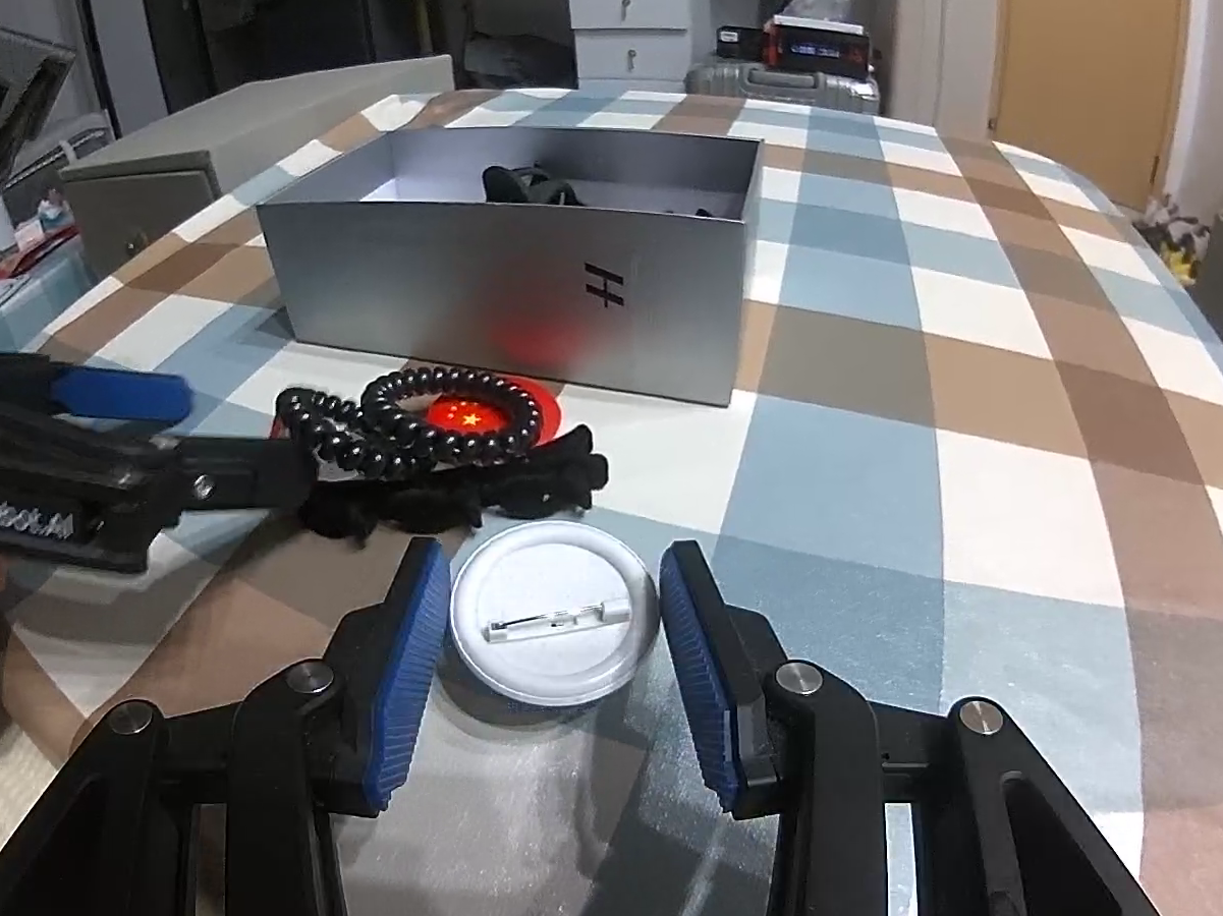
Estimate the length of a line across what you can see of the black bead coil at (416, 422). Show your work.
Actual size ≈ 6.9 cm
Edge pixels: (297, 442), (535, 403)
Size in the image = sqrt((535 - 297)^2 + (442 - 403)^2) = 241 px
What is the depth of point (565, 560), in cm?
13.2
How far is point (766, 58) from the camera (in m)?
1.260
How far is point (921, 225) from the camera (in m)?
0.308
